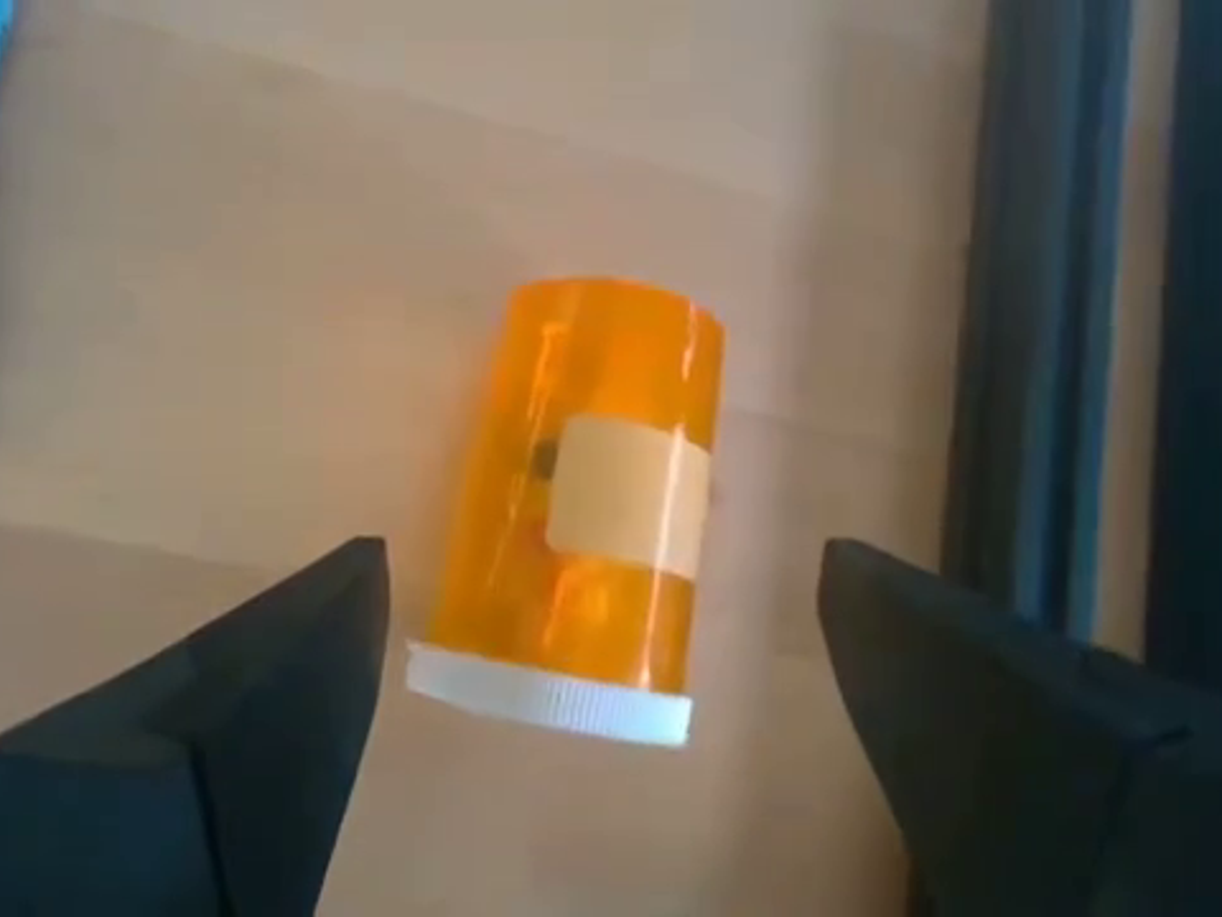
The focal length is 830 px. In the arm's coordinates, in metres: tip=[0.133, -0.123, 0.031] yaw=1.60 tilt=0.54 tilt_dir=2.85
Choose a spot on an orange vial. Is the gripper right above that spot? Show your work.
Orange vial: at (574, 505)
Where the gripper would land: (568, 596)
Error right in the picture ≈ 0.001 m
Error up in the picture ≈ 0.014 m
Picture right, in the arm's axes = (cos(yaw), sin(yaw)) = (cos(1.60), sin(1.60)) = (-0.029, 1.000)
Picture up, in the arm's axes = (-sin(yaw), cos(yaw)) = (-1.000, -0.029)
Move = error right × picture right + error up × picture up = 0.001 × (-0.029, 1.000) + 0.014 × (-1.000, -0.029) = (-0.014, 0.001) m
Target = tip + move = (0.133, -0.123) + (-0.014, 0.001) = (0.119, -0.122) m
Length of the move = √((-0.014)² + 0.001²) = 0.014 m
Lined up (within 0.02 m)? 0.014 < 0.02, so yes
